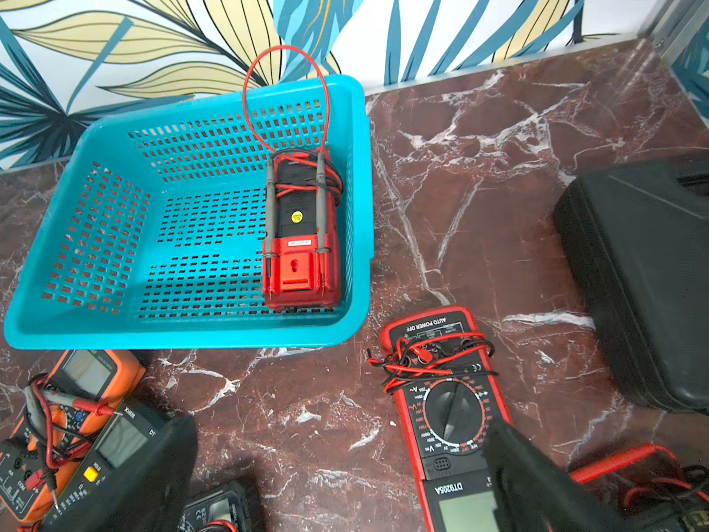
**Placing cropped thumbnails of the orange multimeter @ x=98, y=375 and the red multimeter @ x=449, y=405 side by side in their original left-to-right order, which would be at the right end, the red multimeter @ x=449, y=405 or the orange multimeter @ x=98, y=375?**
The red multimeter.

**If the image is given a quarter turn counterclockwise, would the red multimeter @ x=449, y=405 end up above or below the orange multimeter @ x=98, y=375?**
Above.

